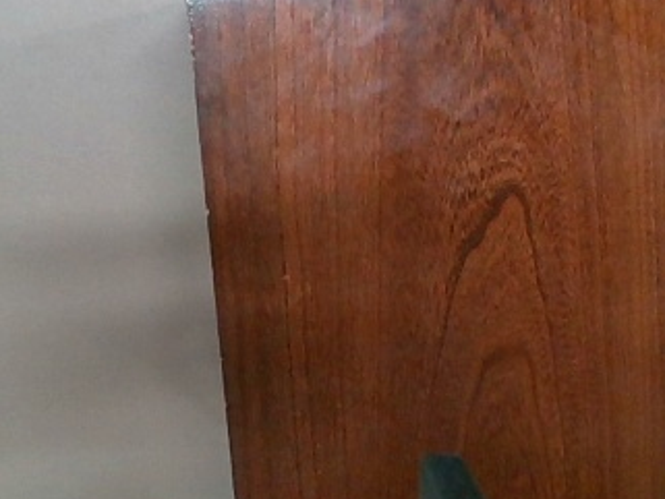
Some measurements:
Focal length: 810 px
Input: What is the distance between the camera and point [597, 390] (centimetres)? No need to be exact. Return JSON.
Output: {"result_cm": 47}
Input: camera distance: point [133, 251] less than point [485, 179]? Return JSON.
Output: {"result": false}
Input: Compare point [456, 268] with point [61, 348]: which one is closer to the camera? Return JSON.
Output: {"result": "point [456, 268]"}
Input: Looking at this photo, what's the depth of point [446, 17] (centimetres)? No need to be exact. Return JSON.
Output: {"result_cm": 40}
